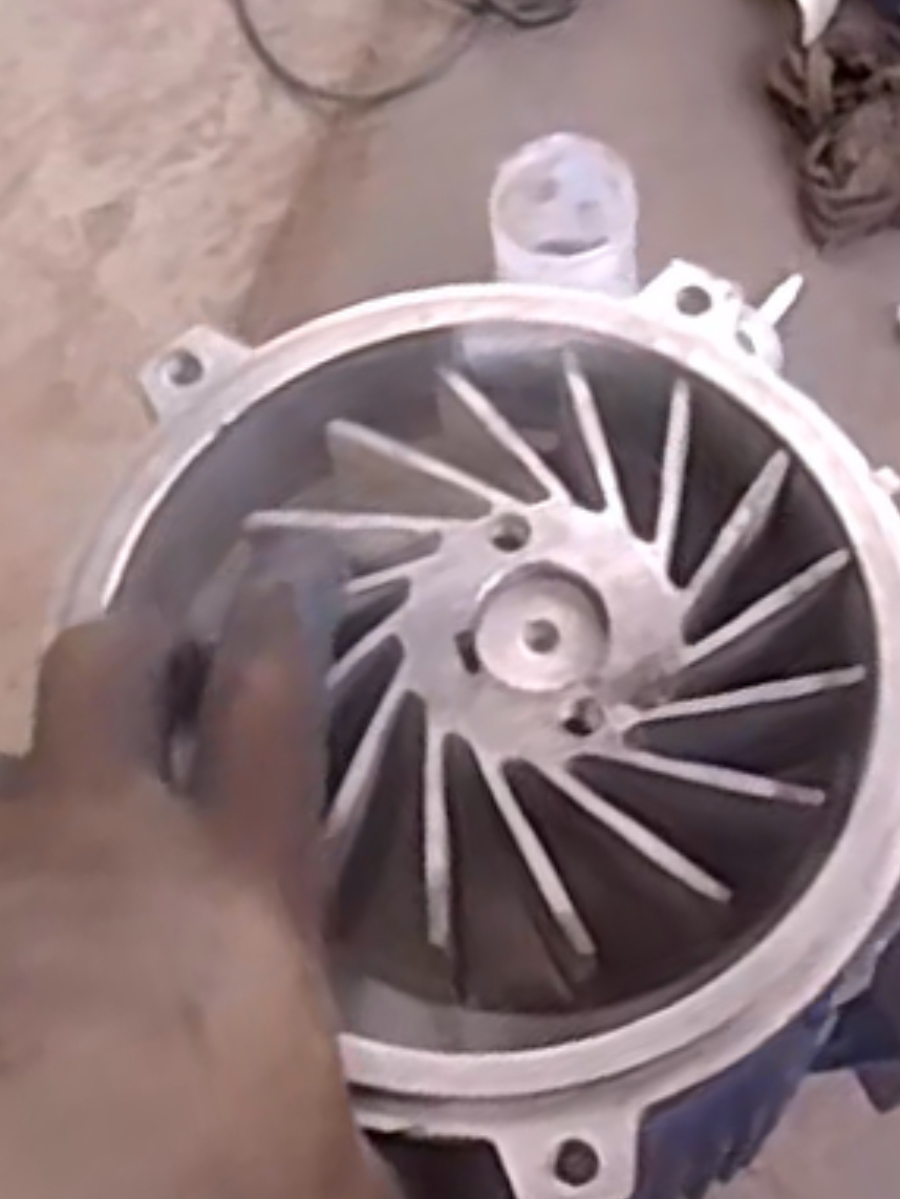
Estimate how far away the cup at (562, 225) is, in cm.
95.9
